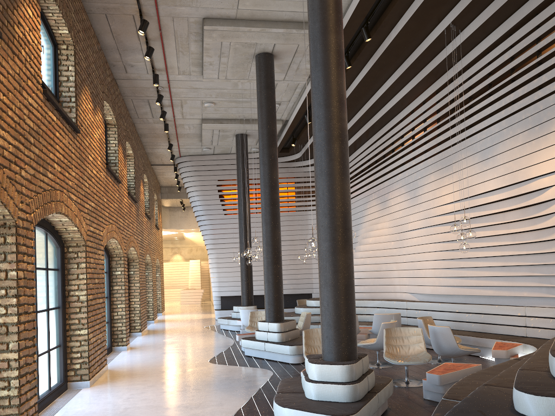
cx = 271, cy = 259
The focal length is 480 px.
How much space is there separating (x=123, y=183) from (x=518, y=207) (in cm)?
847

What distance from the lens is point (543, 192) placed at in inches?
269

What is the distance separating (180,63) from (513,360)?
8356 mm

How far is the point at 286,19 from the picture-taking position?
27.8 feet

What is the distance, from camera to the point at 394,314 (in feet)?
31.3

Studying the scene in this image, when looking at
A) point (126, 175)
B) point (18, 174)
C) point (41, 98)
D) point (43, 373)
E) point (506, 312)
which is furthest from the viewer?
point (126, 175)

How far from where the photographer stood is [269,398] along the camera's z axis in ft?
20.7

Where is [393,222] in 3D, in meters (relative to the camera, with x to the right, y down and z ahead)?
(3.02, -0.93, 11.89)

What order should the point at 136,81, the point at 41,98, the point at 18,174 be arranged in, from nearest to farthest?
the point at 18,174
the point at 41,98
the point at 136,81

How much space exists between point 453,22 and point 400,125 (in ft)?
12.9

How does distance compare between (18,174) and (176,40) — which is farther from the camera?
(176,40)

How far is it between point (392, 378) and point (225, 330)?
26.6 feet

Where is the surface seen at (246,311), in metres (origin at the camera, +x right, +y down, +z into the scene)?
(-0.65, 1.34, 12.45)

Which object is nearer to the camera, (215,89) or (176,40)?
(176,40)

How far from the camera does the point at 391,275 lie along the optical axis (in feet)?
38.7

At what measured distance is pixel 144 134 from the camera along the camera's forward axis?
14.8 metres

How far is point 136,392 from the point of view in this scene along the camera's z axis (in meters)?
6.87

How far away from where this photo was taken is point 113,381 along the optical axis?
775cm

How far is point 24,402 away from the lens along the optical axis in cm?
470

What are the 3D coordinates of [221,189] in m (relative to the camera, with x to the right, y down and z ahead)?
(-1.85, -2.61, 17.70)

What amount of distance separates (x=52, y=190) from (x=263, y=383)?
394cm

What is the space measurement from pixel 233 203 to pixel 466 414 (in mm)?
14958

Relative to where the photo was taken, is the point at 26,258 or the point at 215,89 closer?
the point at 26,258
